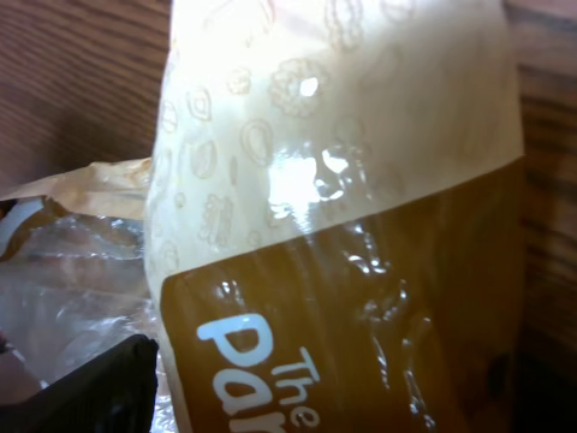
**Do you know how far the fingertips are from the packet at (332, 232) (centimeters)?**
Approximately 4.2 cm.

